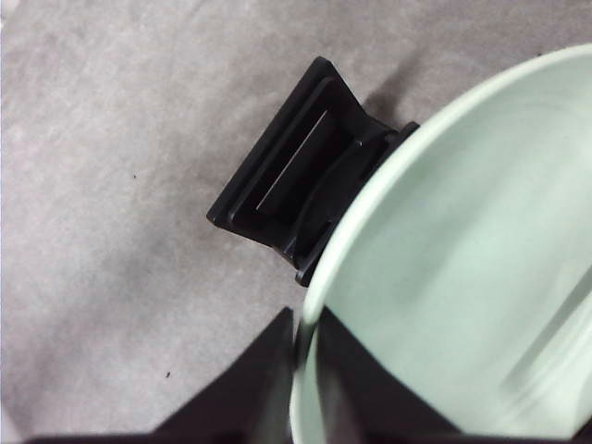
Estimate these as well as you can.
Tell me the distance from the viewpoint to the spot at x=232, y=215. Tell me briefly.
Answer:
Roughly 0.250 m.
Need depth of the spot at x=423, y=210 from the camera. Tell me briefly.
Answer:
Somewhere near 0.142 m.
i need the depth for the spot at x=313, y=113
Tell me briefly.
Answer:
0.244 m or so.
